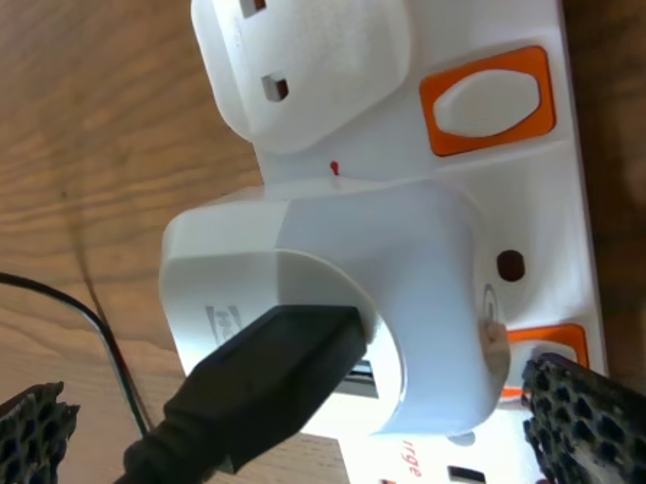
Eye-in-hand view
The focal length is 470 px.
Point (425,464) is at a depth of 12.2 cm.
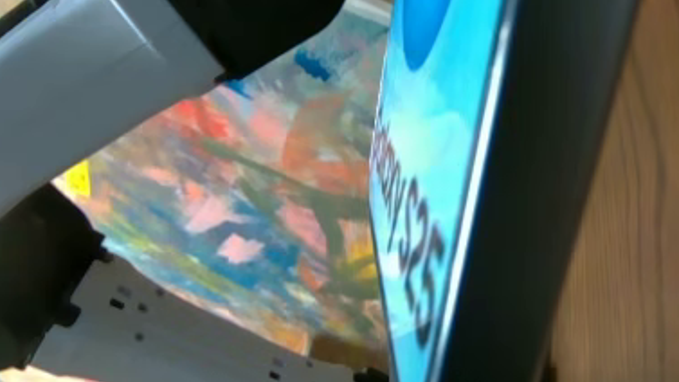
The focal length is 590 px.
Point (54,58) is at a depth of 22.4 cm.
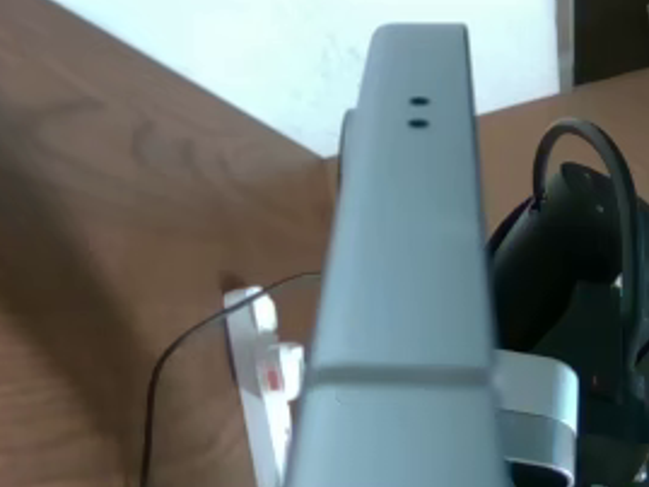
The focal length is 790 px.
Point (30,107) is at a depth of 52.2 cm.
